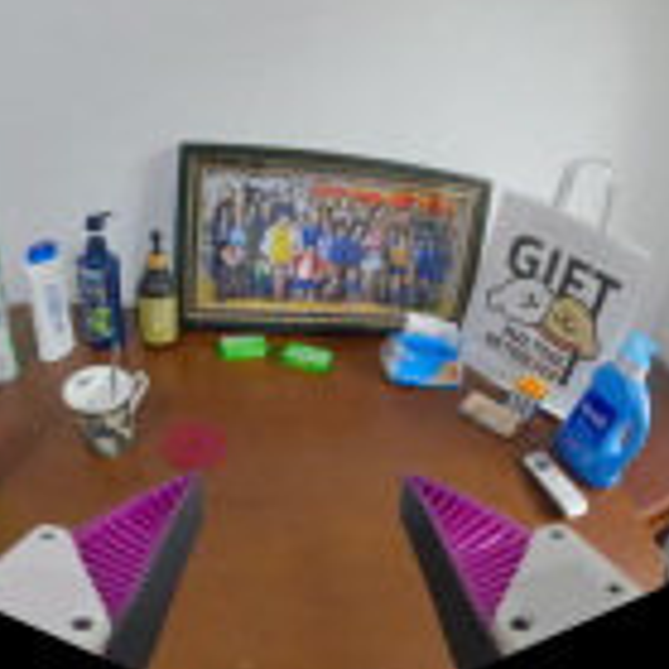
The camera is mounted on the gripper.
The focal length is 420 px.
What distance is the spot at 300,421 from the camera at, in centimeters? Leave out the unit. 62
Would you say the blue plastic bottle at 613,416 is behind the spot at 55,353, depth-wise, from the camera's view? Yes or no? No.
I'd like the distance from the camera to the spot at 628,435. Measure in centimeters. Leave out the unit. 53
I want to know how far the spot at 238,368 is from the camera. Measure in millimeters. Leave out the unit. 711
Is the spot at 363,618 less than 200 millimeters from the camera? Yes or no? No.
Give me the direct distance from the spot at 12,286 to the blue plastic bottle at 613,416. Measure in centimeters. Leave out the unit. 119
